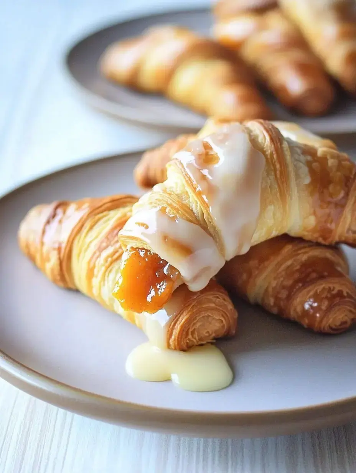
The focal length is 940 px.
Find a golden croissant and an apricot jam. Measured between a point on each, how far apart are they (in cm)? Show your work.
Golden croissant: at (279, 258), depth: about 48.8 cm
Apricot jam: at (144, 281), depth: about 45.0 cm
Difference across the image: about 6.9 cm
Depth difference = 48.8 - 45.0 = 3.8 cm
Total distance = sqrt(difference across the image^2 + depth difference^2) = sqrt(6.9^2 + 3.8^2) = 7.9 cm
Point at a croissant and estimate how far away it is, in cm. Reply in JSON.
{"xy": [98, 267], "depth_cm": 48.9}
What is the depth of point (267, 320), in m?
0.485
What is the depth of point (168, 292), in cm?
45.0
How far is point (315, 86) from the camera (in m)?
0.717
